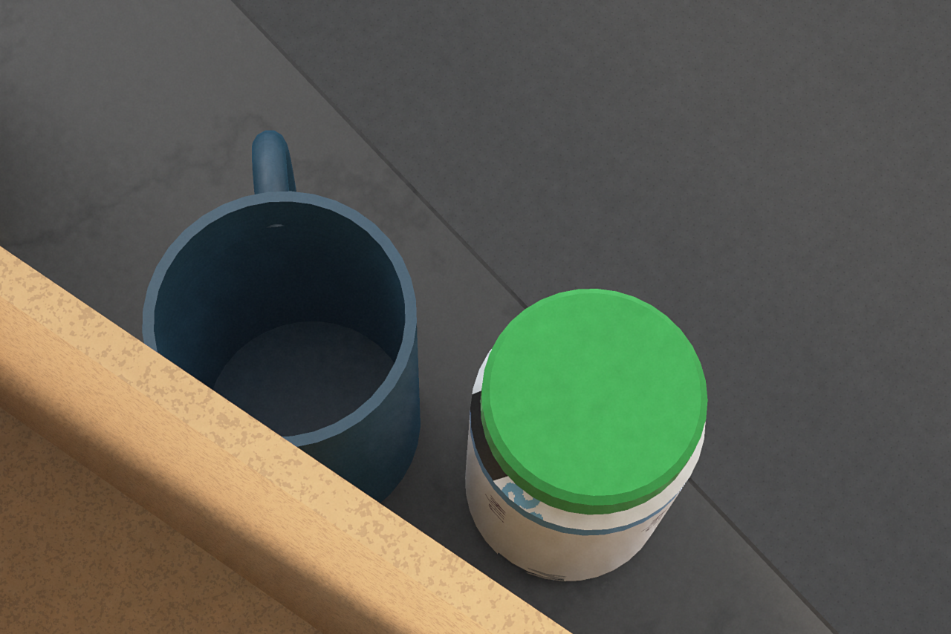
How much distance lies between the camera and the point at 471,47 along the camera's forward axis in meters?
1.49

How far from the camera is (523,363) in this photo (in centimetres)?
38.8

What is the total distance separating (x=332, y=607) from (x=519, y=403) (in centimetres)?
7.0

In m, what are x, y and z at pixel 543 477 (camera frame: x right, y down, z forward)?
(0.017, 0.040, 0.378)

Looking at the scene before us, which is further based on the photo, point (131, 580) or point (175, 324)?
point (131, 580)

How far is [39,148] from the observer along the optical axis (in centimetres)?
51.9

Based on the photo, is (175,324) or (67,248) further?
(67,248)

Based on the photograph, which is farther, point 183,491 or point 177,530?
point 177,530

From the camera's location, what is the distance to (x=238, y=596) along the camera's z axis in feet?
1.53

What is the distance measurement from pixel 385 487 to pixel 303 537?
17.3 cm

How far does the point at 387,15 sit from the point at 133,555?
1.10 meters

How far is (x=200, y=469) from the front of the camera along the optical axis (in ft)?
0.99

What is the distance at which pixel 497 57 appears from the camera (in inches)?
58.47

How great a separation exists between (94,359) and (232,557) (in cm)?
17.9

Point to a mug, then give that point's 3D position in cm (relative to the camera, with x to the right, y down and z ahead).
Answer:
(297,322), at (-5.9, 0.2, 49.5)

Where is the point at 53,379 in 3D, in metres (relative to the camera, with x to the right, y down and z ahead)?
(-0.092, 0.014, 0.326)

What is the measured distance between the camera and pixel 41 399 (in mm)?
380

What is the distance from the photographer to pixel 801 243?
1425 mm
